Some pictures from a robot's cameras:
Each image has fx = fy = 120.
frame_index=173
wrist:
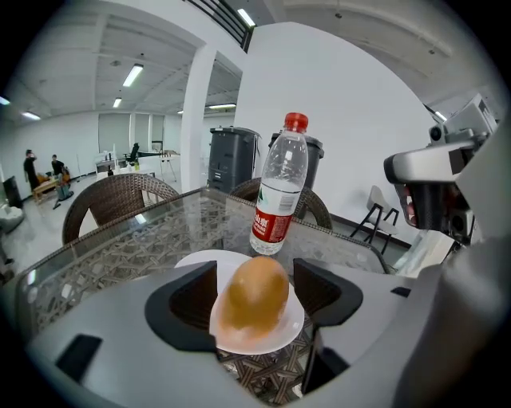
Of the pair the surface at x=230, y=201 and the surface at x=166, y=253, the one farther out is the surface at x=230, y=201.
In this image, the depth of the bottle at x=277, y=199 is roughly 161 mm.
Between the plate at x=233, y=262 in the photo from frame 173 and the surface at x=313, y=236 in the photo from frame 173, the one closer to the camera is the plate at x=233, y=262 in the photo from frame 173.
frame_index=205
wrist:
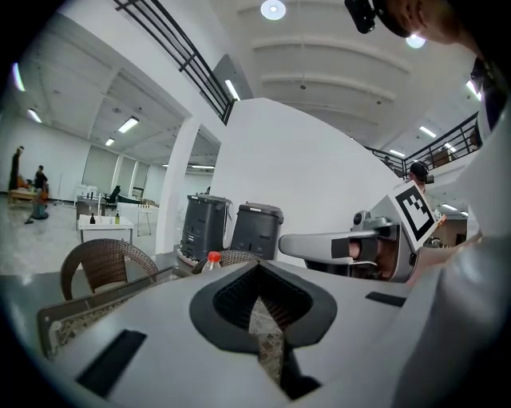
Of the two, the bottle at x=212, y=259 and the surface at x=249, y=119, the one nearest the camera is the bottle at x=212, y=259.
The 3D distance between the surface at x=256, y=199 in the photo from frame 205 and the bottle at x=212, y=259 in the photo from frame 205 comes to 1900 mm.
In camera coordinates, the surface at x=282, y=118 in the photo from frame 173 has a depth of 1641 mm.
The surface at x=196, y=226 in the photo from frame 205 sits 1521 mm from the camera.
